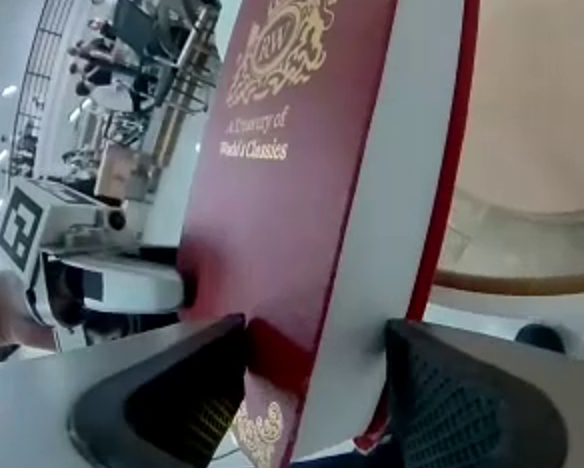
Looking at this photo, would you say the point at (171, 219) is nearer to the camera than the point at (127, 111)? Write 1 for yes and 0 for no.
1

Where along the depth axis is the point at (135, 103), counting from the camera? Reply in plain English.
The z-distance from the camera to the point at (135, 103) is 3.86 metres.

How far off is the point at (467, 25) from whoever took this picture? Reply in plain English.
Seen from the camera, the point at (467, 25) lies at a depth of 0.08 metres.

Report the depth value at the point at (167, 167). Reply in plain English.
The estimated depth of the point at (167, 167) from the camera is 3.51 metres.

